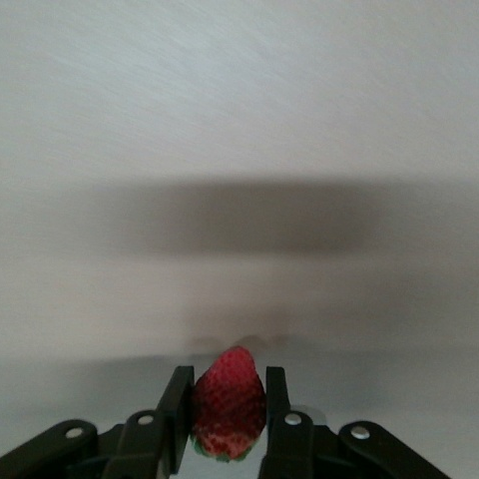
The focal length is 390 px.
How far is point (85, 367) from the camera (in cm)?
16.7
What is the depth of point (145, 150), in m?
0.143
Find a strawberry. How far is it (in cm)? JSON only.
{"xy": [228, 394], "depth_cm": 13.7}
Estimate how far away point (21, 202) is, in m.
0.147
